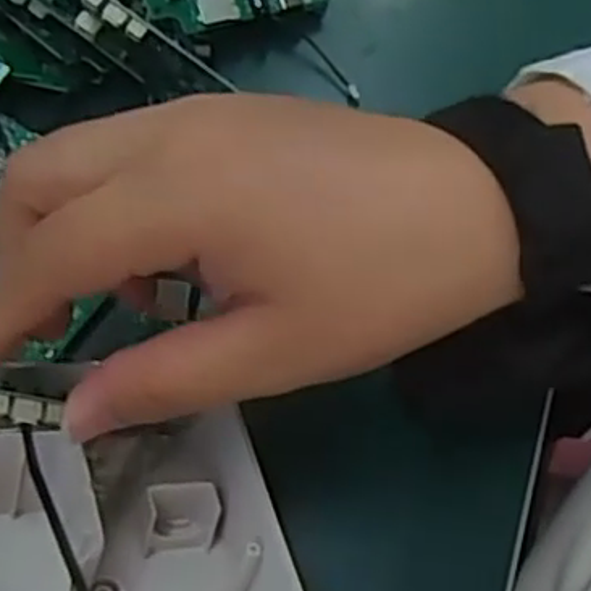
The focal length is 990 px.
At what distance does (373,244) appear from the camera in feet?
0.789

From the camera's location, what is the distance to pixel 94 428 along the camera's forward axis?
0.263 meters

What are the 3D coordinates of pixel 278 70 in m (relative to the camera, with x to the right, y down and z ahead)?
(-0.007, -0.092, 0.414)

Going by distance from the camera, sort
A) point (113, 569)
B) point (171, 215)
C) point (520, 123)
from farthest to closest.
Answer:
point (113, 569) > point (520, 123) > point (171, 215)

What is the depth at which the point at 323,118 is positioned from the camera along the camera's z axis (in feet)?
0.869

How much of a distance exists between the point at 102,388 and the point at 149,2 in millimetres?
188

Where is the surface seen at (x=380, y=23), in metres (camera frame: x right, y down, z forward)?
(0.036, -0.114, 0.425)

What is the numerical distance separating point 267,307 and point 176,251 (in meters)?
0.025

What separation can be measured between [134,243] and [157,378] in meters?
0.038

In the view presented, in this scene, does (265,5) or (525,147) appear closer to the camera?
(525,147)

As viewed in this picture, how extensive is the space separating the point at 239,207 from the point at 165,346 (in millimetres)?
42

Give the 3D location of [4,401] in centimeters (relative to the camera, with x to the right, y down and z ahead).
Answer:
(-7.9, 2.9, 26.9)

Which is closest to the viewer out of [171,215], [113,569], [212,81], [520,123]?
[171,215]

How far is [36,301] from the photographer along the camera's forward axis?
0.249 metres

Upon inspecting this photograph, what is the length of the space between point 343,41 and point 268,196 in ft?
0.656

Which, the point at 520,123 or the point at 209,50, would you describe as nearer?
the point at 520,123

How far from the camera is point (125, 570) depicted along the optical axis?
290mm

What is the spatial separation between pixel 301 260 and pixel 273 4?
0.609 feet

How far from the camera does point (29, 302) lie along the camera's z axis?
0.250m

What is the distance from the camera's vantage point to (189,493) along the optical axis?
0.297 m

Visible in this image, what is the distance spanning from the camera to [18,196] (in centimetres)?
25.7

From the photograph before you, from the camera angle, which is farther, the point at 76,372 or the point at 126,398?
the point at 76,372

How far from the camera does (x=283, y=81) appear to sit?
41.7cm
